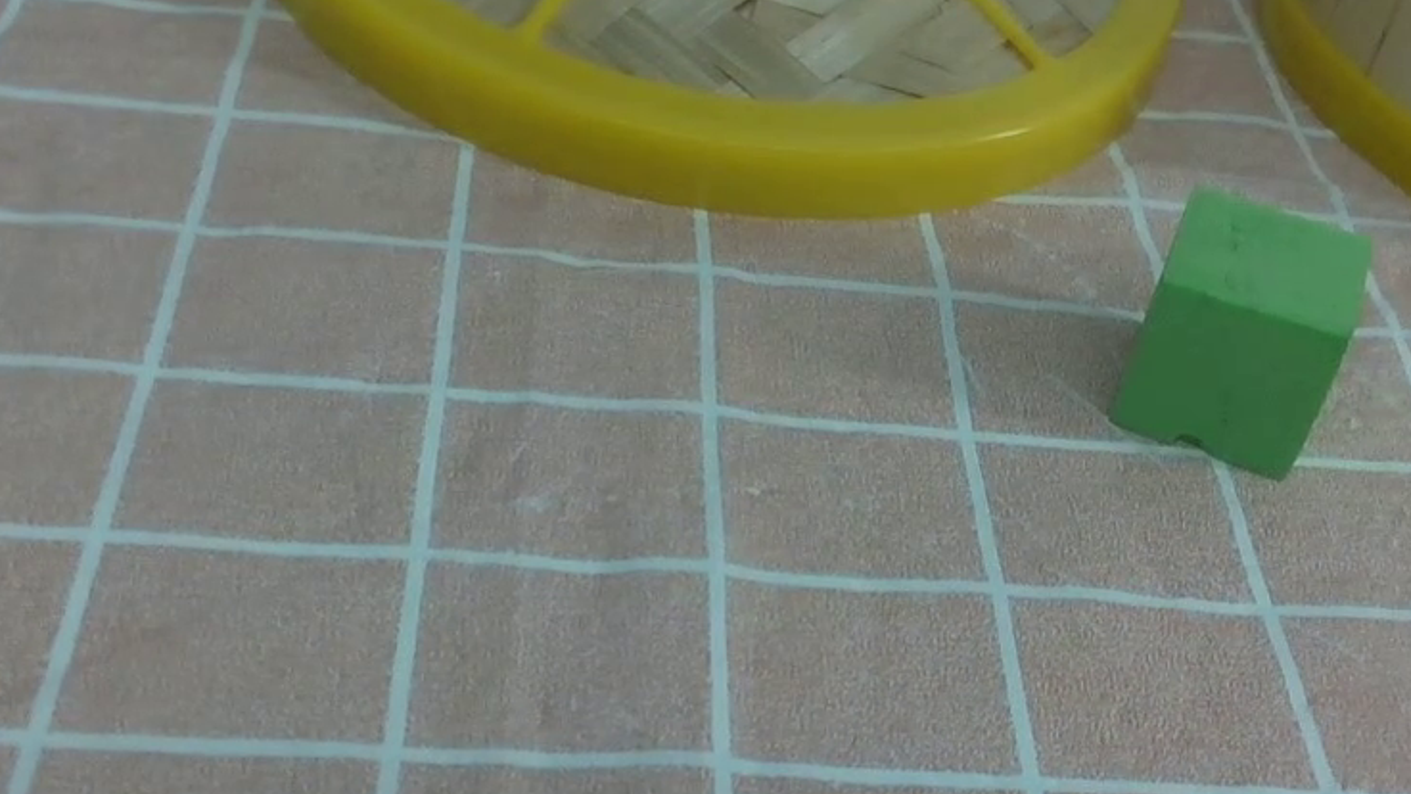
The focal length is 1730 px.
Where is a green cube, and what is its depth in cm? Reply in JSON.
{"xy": [1256, 309], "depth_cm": 30.9}
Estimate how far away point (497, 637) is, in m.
0.27
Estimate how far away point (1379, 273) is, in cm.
38.2
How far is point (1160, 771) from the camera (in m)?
0.27
